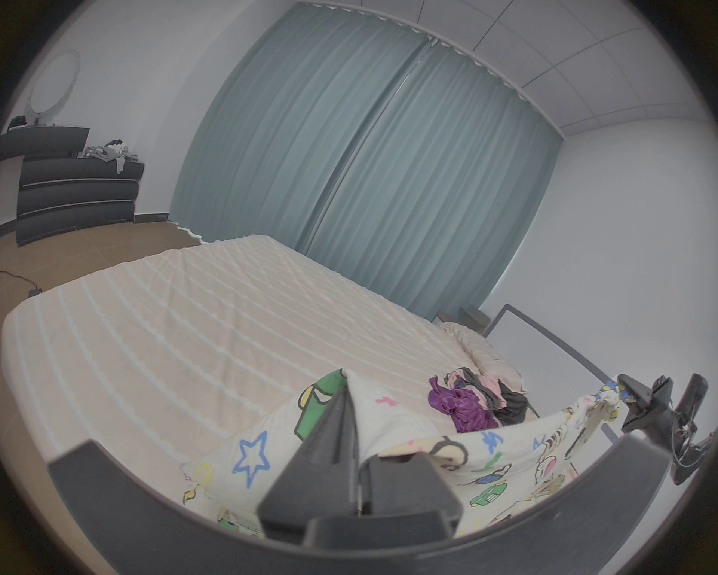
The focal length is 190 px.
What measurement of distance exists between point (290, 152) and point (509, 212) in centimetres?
199.9

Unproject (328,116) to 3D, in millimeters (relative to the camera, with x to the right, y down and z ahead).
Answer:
(-235, -1361, 1225)

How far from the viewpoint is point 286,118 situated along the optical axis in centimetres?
122.1

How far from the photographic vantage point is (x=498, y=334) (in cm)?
135.2

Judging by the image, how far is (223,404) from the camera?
27.0 centimetres

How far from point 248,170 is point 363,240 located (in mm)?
1153

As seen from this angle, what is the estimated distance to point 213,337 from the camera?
0.378m

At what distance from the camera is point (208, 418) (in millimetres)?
232

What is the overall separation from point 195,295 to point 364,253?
4.113 feet

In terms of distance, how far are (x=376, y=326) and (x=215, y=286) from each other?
0.681m

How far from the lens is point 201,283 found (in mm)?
501

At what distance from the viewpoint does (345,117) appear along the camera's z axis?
1230 mm

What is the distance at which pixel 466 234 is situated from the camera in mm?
1495

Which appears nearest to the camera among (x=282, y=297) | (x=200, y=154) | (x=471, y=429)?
(x=471, y=429)

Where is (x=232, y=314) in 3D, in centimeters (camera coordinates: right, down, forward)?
(-34.9, 7.5, 48.0)

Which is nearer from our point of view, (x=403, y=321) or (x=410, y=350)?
(x=410, y=350)

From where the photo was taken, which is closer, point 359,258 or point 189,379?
point 189,379

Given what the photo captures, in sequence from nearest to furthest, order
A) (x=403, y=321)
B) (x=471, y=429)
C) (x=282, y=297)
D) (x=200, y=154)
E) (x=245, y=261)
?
(x=471, y=429) → (x=282, y=297) → (x=245, y=261) → (x=403, y=321) → (x=200, y=154)

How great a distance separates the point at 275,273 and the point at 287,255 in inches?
12.67

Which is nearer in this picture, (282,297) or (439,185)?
(282,297)

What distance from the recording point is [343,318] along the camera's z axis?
799 mm

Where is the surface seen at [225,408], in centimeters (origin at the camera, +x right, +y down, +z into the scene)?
(-23.2, 21.3, 26.4)

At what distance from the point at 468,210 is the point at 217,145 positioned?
2.290 m
